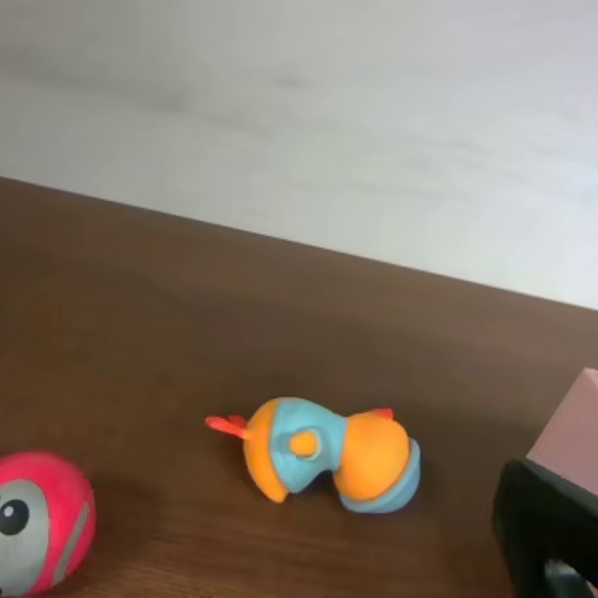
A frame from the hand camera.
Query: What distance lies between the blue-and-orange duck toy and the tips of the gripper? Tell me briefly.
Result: approx 7.6in
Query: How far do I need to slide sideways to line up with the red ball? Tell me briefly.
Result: I'd say 3.3in left.
